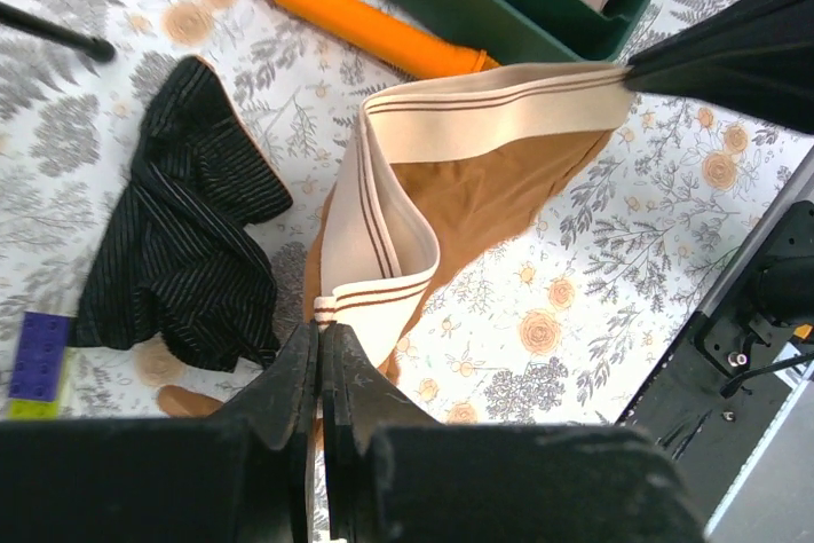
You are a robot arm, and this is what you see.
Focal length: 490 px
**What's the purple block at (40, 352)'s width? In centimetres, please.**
3.2 centimetres

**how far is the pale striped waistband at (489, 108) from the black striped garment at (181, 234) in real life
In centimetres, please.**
24.6 centimetres

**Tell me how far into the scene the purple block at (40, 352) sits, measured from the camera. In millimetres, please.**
358 millimetres

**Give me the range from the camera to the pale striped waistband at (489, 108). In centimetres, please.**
22.2 centimetres

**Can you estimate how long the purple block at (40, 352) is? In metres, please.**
0.062 metres

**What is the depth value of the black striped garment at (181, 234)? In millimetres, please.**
375 millimetres

